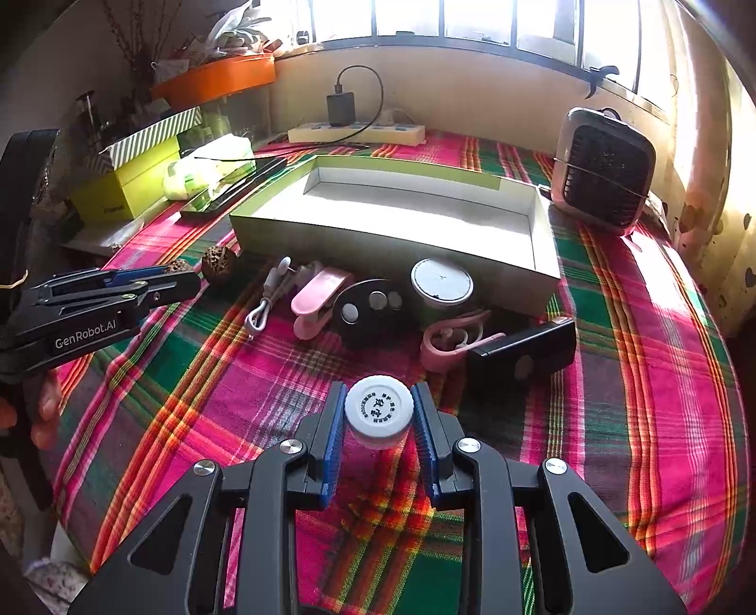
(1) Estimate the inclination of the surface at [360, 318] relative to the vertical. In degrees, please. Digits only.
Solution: 56
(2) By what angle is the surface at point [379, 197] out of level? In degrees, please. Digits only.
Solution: 1
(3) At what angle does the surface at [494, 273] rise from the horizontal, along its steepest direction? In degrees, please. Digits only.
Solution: 89
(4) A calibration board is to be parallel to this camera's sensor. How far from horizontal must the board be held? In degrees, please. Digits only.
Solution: 43
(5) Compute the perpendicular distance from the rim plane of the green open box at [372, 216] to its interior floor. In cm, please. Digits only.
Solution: 3.4
